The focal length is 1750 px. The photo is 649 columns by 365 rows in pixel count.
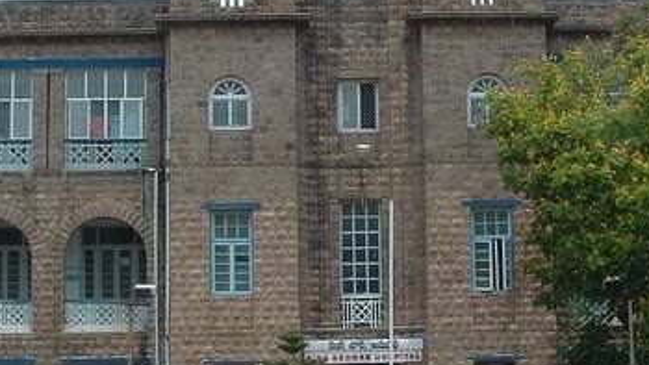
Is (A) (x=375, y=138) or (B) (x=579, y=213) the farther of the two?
(A) (x=375, y=138)

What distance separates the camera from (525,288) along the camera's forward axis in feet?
114

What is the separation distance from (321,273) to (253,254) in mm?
1592

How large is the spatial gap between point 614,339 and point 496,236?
3.93 meters

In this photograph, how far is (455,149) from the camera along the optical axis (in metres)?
35.0

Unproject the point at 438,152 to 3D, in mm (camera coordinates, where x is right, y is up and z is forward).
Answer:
(2280, 593, 34949)

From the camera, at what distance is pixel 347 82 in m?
35.8

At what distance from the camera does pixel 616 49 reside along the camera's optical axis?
34.0m

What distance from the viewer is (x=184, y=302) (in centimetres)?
3467

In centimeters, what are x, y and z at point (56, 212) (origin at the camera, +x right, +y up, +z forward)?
(-552, -61, 3612)

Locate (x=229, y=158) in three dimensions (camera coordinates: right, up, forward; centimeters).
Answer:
(-191, 48, 3507)

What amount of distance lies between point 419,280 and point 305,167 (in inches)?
128

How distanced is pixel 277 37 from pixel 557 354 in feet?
27.8

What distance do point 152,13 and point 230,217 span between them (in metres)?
4.76

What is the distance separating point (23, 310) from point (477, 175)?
31.9ft

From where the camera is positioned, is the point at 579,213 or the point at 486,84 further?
the point at 486,84

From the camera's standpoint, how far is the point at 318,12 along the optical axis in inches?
1412

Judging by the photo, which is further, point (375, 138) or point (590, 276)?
point (375, 138)

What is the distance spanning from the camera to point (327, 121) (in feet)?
117

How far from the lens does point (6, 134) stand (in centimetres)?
3638

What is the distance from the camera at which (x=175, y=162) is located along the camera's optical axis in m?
35.0
